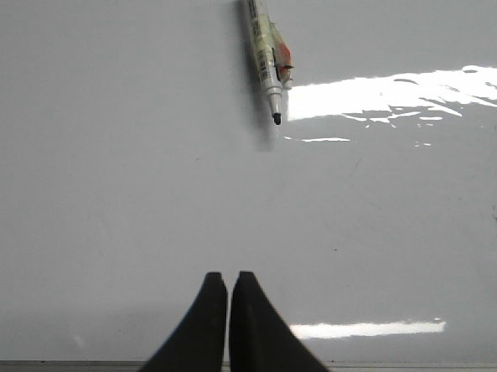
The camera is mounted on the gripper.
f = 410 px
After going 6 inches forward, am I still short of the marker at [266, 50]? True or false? True
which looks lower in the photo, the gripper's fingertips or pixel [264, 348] Pixel [264, 348]
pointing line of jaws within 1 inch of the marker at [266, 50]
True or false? False
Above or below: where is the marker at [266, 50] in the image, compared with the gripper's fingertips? Above
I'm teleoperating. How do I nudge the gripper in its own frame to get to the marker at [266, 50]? Right 1.2 inches, up 2.3 inches, forward 8.5 inches
